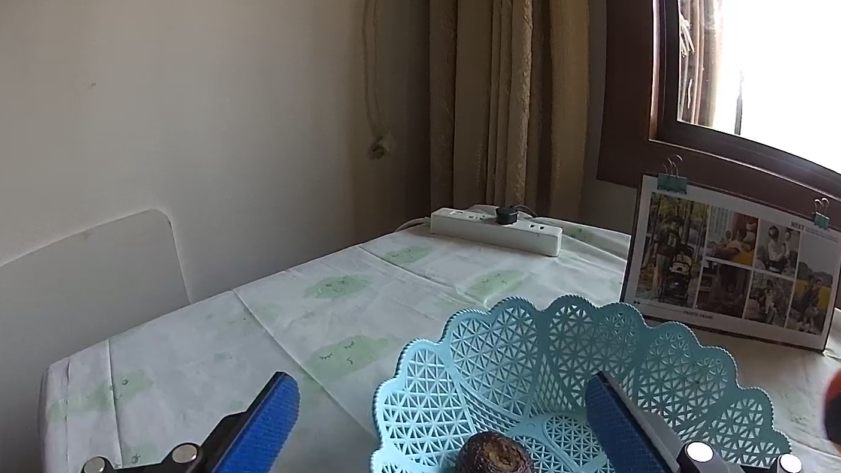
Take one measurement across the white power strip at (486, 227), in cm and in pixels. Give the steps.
Physical span ≈ 18.9 cm
Opposite edges: (430, 216), (561, 242)
Span in the image = sqrt((561 - 430)^2 + (242 - 216)^2) = 134 px
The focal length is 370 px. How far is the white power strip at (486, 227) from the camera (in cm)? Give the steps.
Distance = focal length * physical span / span in the image = 370 * 18.9 / 134 = 52.2 cm
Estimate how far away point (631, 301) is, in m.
0.336
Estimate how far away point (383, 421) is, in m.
0.153
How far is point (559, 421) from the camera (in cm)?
21.3
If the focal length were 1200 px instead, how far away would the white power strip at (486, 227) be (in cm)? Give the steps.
Distance = focal length * physical span / span in the image = 1200 * 18.9 / 134 = 169.3 cm
